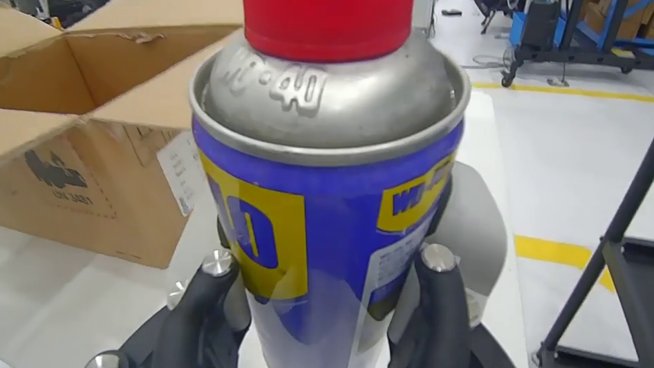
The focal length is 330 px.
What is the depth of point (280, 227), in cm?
7.2
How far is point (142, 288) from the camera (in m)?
0.293
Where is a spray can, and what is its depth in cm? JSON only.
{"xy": [328, 118], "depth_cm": 6.2}
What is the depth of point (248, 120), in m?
0.066
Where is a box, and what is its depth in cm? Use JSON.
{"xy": [17, 144], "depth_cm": 17.9}
